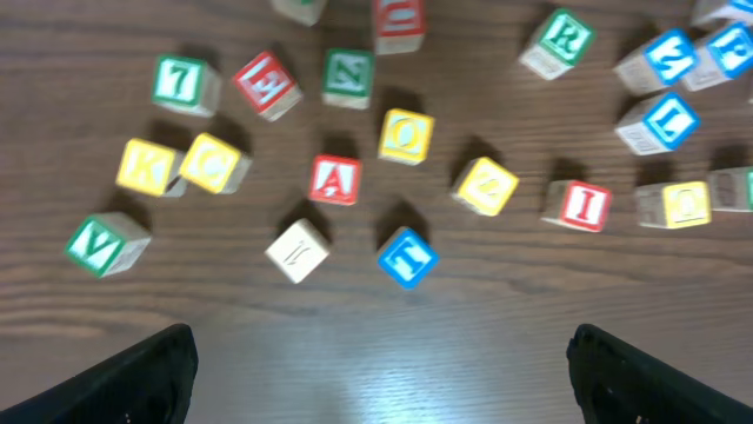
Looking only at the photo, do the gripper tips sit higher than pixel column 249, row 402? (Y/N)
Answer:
Y.
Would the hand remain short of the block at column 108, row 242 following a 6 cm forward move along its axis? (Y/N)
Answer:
Y
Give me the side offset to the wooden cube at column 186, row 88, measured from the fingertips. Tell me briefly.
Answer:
Roughly 12 cm left.
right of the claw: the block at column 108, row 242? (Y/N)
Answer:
N
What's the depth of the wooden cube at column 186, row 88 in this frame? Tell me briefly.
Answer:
24 cm, roughly.
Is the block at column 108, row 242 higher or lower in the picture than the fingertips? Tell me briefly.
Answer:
In the picture, the block at column 108, row 242 appears higher than the fingertips.
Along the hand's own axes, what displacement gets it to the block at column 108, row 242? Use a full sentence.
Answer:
The gripper should go 17 cm left, 5 cm down and 14 cm forward.
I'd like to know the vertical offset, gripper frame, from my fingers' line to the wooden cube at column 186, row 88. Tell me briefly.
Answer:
It's 4 cm up.
